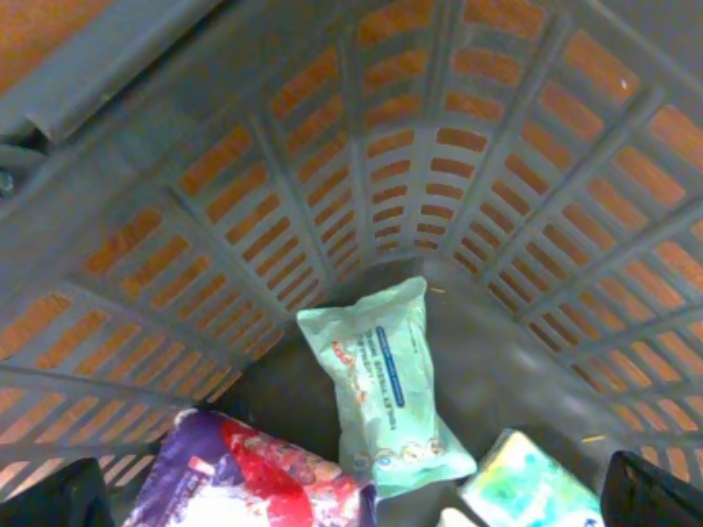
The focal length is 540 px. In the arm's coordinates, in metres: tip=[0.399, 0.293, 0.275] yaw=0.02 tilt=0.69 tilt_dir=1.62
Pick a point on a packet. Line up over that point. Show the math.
Packet: pixel (399, 445)
Where the gripper would land: (365, 442)
Offset right in the picture ≈ 0.019 m
Offset up in the picture ≈ -0.001 m
Picture right, in the arm's axes = (cos(yaw), sin(yaw)) = (cos(0.02), sin(0.02)) = (1.000, 0.020)
Picture up, in the arm's axes = (-sin(yaw), cos(yaw)) = (-0.020, 1.000)
Move = offset right × picture right + offset up × picture up = 0.019 × (1.000, 0.020) + (-0.001) × (-0.020, 1.000) = (0.019, -0.001) m
Goal = tip + move = (0.399, 0.293) + (0.019, -0.001) = (0.418, 0.292) m
Distance to move = √(0.019² + (-0.001)²) = 0.019 m
Lined up to begin with (within 0.02 m)? 0.019 < 0.02, so yes
